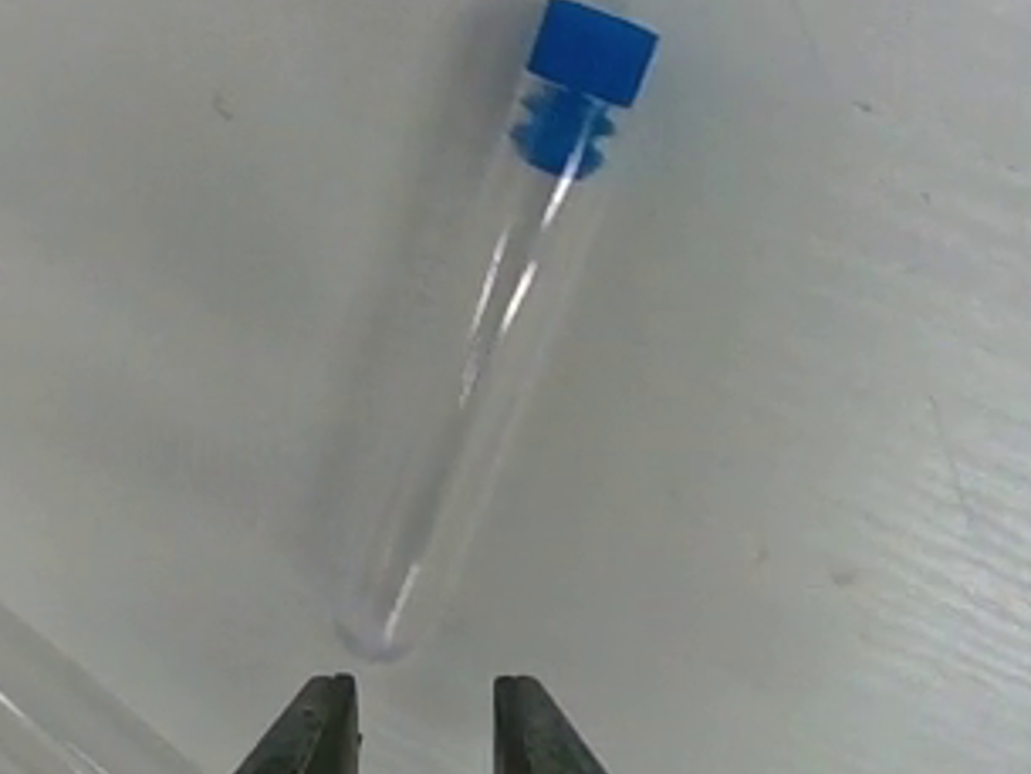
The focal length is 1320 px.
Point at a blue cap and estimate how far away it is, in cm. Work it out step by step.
Location: (589, 49)
Edge pixels: (540, 32), (644, 72)
Apparent size = √((644 - 540)² + (72 - 32)²) = 111 px
True size ≈ 1.2 cm
Depth = focal length · true size / apparent size = 1320 · 1.2 / 111 = 14.3 cm
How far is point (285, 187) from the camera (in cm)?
16.1
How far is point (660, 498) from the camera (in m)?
0.163
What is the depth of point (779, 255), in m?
0.150
